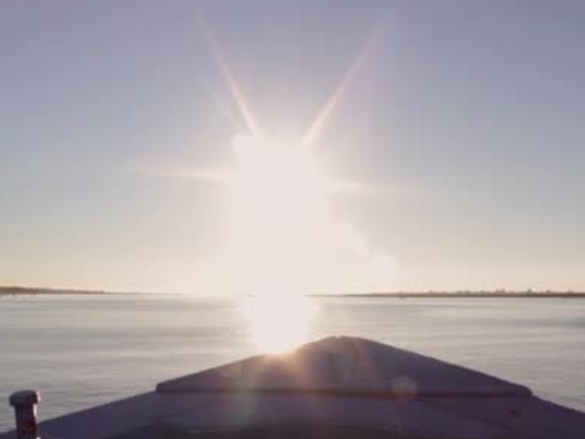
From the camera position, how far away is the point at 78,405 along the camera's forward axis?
2161 centimetres

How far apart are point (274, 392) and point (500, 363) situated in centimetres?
3247

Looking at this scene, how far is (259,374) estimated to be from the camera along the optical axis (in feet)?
21.6

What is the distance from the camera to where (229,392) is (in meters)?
6.45

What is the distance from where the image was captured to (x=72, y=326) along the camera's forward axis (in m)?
79.4

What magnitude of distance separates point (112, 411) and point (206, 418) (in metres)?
2.08

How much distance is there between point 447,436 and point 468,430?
33cm

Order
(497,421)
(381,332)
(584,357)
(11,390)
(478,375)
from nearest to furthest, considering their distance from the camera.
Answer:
(497,421) < (478,375) < (11,390) < (584,357) < (381,332)

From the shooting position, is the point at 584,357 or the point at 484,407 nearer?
the point at 484,407

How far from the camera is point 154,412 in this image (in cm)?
625

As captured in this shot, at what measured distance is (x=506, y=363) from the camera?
3476 cm

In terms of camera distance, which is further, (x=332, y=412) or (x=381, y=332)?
(x=381, y=332)

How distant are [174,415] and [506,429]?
3.26 metres

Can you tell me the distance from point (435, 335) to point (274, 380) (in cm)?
5848

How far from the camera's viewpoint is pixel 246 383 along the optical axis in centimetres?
646

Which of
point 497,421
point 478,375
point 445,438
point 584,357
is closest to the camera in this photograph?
point 445,438

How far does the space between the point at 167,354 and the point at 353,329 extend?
131 feet

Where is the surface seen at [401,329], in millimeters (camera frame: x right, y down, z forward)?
(14388, 14668, 73677)

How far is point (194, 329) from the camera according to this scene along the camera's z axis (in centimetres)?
7671

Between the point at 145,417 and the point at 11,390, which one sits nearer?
the point at 145,417

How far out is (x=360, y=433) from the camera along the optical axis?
483 centimetres

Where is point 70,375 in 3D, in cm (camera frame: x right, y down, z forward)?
(-1151, 819, 3010)

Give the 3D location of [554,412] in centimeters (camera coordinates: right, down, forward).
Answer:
(295, 219, 620)
